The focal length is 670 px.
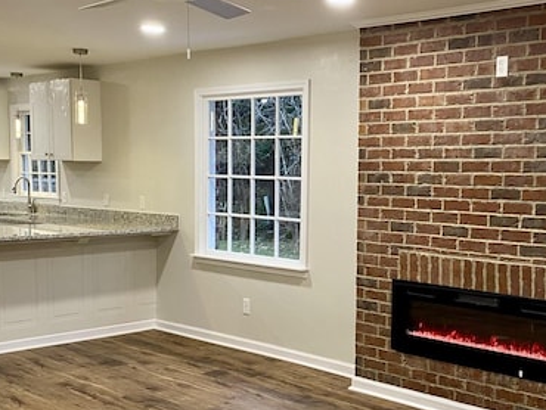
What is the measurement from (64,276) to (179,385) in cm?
166

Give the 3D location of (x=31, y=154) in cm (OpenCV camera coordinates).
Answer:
(-237, -51, 692)

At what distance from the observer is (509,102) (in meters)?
3.63

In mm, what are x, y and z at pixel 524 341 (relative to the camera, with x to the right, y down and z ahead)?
(1402, 762, 3668)

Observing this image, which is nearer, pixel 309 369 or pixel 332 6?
pixel 332 6

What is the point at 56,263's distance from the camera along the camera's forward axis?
5710 millimetres

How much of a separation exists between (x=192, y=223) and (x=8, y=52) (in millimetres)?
2173

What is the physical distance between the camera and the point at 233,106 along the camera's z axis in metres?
5.61

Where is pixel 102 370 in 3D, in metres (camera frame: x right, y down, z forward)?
(-1.20, 1.18, 4.99)

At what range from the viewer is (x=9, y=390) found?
4591mm

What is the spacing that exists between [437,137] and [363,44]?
0.84m

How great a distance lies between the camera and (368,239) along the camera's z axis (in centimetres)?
440

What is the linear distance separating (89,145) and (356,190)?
306cm

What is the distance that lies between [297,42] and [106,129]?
99.4 inches

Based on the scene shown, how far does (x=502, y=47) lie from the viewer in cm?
364

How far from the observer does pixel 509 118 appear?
11.9 feet

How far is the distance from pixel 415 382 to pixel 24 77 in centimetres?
566

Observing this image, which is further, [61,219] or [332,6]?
[61,219]

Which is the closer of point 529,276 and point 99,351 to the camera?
point 529,276

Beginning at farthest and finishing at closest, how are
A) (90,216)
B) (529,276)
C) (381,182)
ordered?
(90,216), (381,182), (529,276)

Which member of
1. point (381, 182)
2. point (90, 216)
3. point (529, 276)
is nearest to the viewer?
point (529, 276)

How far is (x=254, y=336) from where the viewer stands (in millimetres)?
5435

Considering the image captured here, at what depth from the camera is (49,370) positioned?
5.00m
